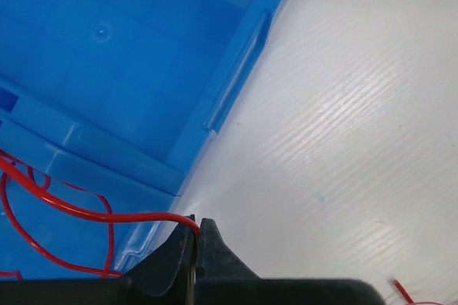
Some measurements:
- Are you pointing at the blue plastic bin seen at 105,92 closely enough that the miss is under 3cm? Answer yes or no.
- no
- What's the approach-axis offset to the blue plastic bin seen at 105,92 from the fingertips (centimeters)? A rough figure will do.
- Measured along the approach axis, the fingertips are short of the blue plastic bin seen at 105,92 by 11cm.
